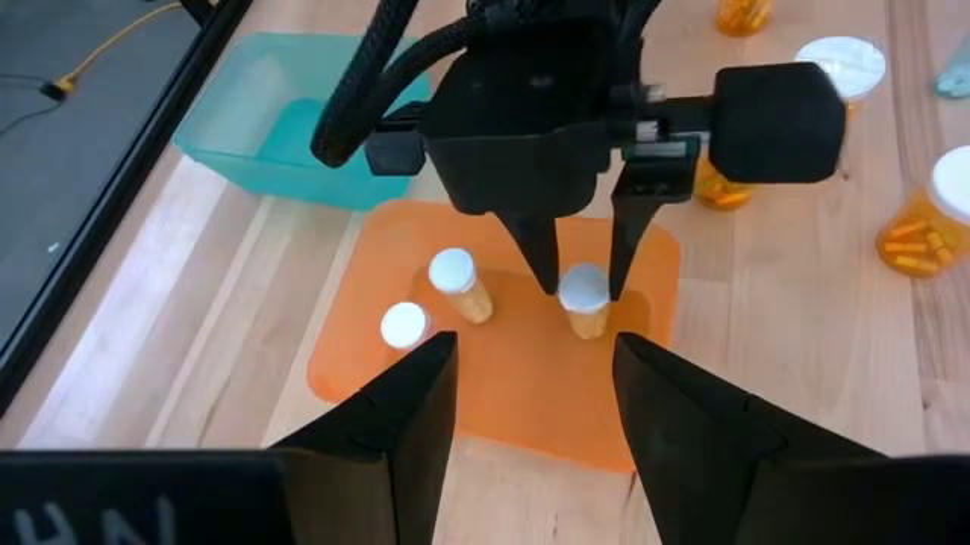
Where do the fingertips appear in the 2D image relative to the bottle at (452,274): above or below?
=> Below.
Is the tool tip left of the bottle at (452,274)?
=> No.
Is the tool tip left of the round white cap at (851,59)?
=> Yes.
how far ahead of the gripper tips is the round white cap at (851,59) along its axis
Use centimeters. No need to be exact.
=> 21 centimeters.
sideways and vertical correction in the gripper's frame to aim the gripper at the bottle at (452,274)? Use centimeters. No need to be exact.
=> 3 centimeters left, 4 centimeters down.
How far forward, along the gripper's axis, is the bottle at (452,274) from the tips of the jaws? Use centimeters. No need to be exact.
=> 17 centimeters.
